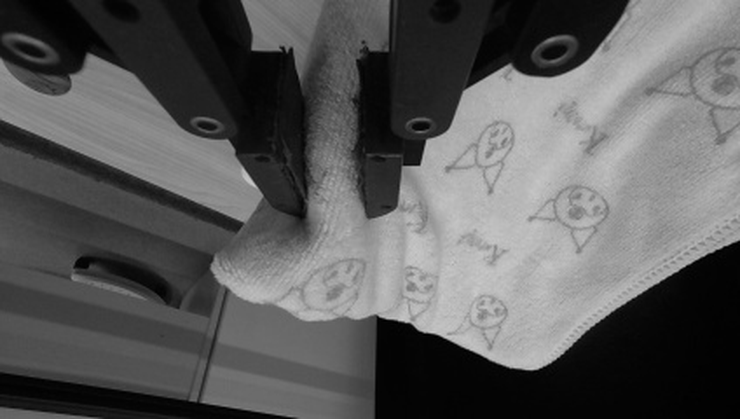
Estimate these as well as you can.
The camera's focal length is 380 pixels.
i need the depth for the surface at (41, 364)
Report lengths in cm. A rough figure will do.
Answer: about 101 centimetres
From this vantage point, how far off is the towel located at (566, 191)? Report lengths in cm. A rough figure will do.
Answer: about 13 centimetres
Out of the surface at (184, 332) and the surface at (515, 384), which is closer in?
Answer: the surface at (515, 384)
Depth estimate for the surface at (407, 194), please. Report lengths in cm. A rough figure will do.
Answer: about 11 centimetres
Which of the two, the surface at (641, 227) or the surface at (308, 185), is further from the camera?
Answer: the surface at (641, 227)
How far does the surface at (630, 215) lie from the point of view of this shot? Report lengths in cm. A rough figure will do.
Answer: about 13 centimetres
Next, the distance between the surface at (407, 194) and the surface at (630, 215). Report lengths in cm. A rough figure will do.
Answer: about 8 centimetres
